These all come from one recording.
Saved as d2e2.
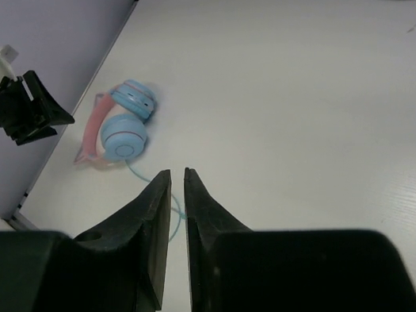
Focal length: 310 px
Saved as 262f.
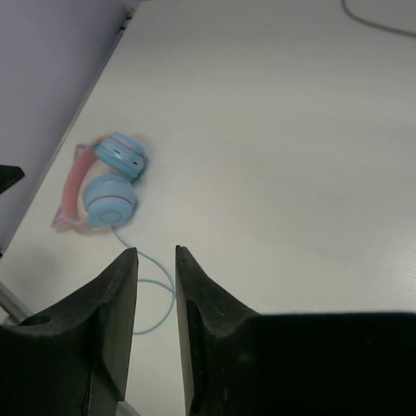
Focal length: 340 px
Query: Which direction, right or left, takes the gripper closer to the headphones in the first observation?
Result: Left
